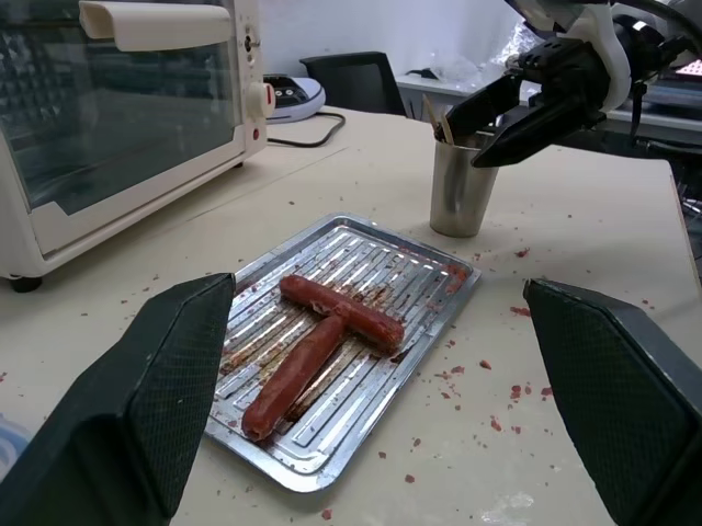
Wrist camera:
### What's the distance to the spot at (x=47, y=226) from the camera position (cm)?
~27.1 cm

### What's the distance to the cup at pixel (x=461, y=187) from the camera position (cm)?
~36.6 cm

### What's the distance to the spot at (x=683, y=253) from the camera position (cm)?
~38.7 cm

